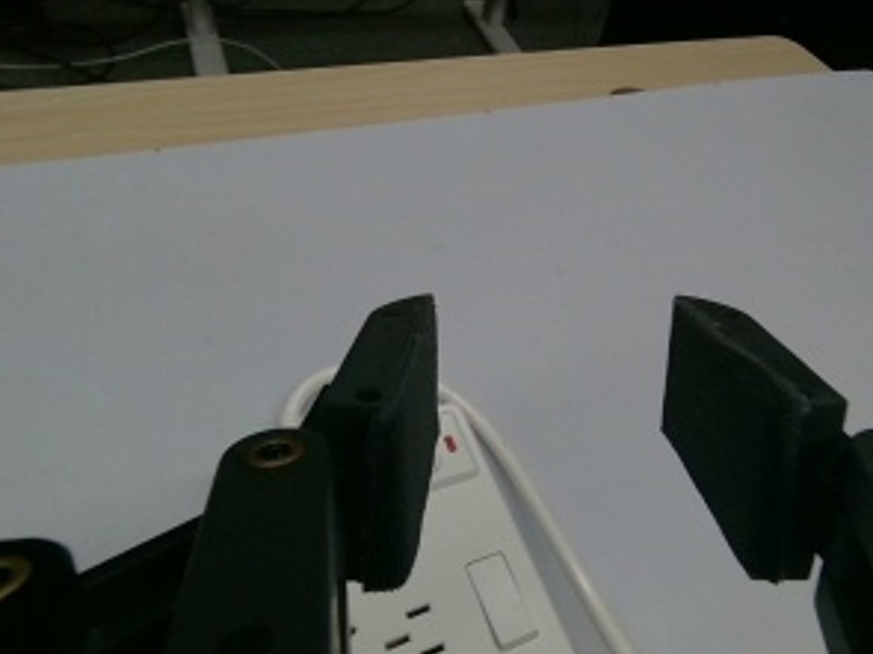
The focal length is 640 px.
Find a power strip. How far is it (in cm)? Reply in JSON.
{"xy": [460, 634], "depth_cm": 20.3}
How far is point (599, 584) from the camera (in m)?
0.246
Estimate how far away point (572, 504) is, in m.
0.264
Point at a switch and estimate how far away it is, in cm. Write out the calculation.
Location: (507, 611)
Opposite edges: (484, 561), (519, 642)
Size in pixels = √((519 − 484)² + (642 − 561)²) = 88 px
True size ≈ 2.8 cm
Distance = focal length × true size / size in pixels = 640 × 2.8 / 88 = 20.4 cm
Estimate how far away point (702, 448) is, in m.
0.098
